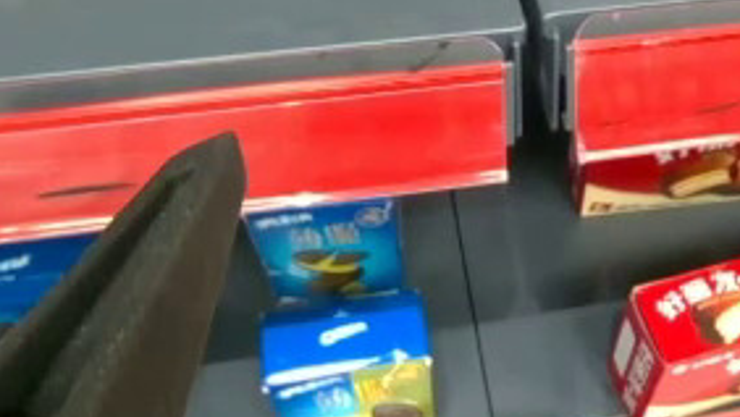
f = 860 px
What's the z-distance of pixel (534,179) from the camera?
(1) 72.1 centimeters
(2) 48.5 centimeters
(1)

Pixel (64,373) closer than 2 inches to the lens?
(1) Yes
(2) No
(2)

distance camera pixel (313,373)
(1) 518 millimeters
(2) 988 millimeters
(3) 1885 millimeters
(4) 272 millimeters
(1)

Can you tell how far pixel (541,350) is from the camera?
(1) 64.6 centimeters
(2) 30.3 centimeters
(1)

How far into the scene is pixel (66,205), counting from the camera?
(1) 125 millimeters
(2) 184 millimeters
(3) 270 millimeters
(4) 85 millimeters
(3)

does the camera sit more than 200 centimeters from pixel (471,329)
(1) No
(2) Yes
(1)

